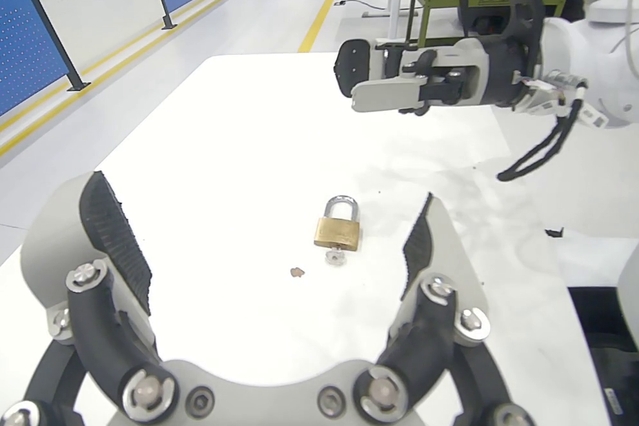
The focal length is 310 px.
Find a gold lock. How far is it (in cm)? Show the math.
Location: (334, 232)
Opposite edges: (320, 219), (358, 224)
Size in the image = √((358 − 320)² + (224 − 219)²) = 38 px
True size ≈ 4.1 cm
Distance from the camera = focal length × true size / size in the image = 310 × 4.1 / 38 = 33.4 cm
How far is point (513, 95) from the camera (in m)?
0.24
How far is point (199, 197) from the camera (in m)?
0.41
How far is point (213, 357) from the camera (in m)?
0.26
